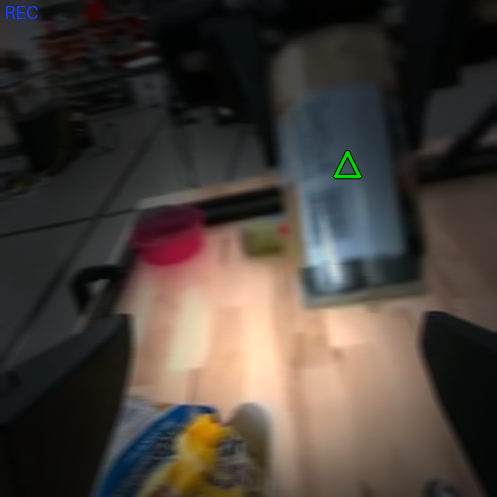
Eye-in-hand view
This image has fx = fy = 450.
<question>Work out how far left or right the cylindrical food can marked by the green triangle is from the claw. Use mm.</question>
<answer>Right by 33 millimeters</answer>
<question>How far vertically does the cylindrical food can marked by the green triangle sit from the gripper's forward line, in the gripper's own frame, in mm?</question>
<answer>Up by 28 millimeters</answer>
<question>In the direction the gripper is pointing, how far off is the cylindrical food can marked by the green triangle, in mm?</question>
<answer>Roughly 81 millimeters</answer>
